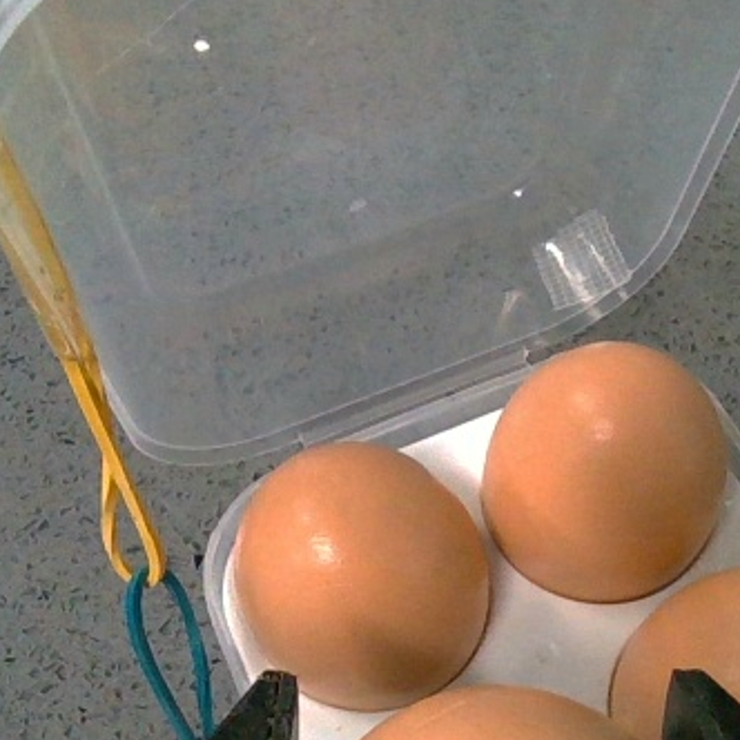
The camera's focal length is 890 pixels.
### What's the depth to the smooth orange-brown egg @ [607, 453]?
Options: 13.7cm | 25.0cm
13.7cm

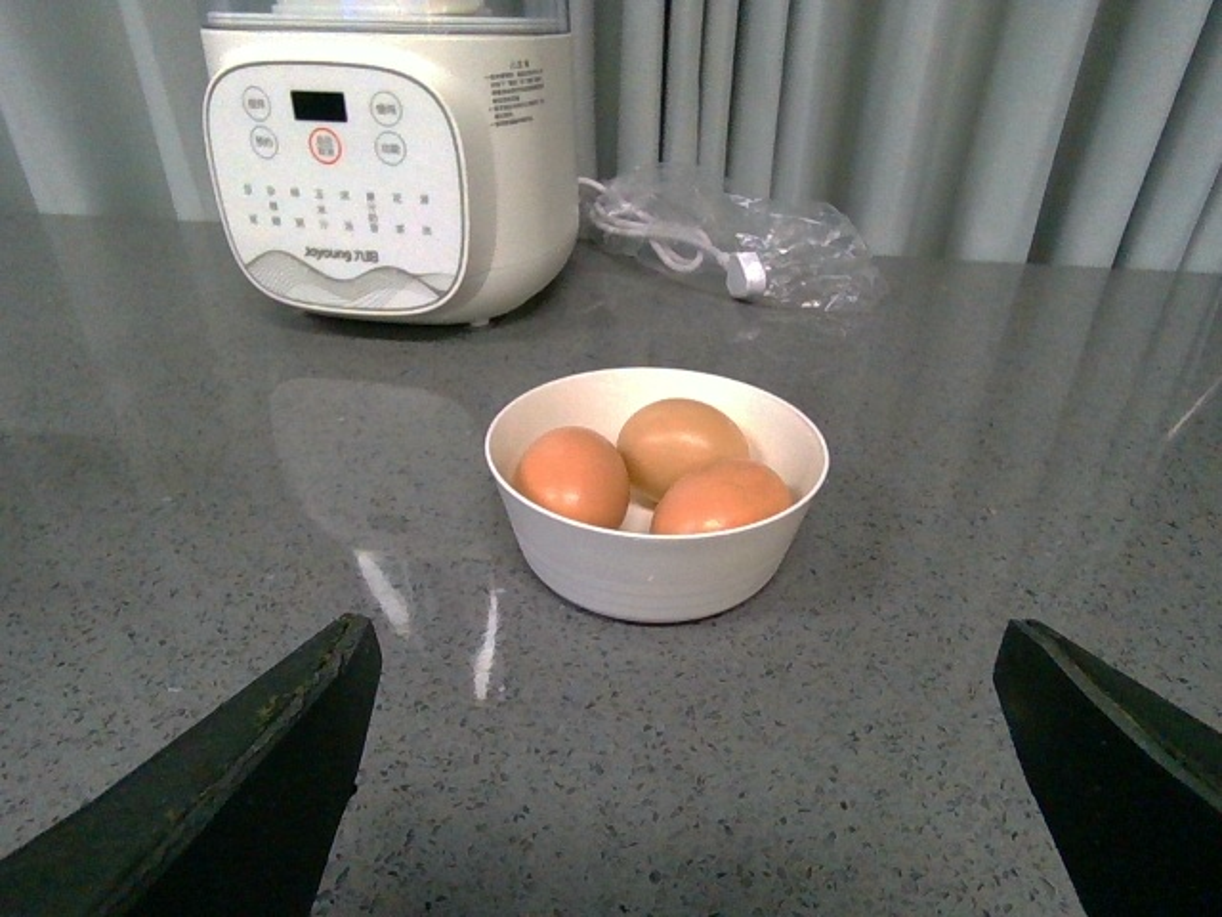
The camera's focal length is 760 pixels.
### What's the depth to the white bowl @ [631, 574]?
Options: 22.7cm | 46.9cm
22.7cm

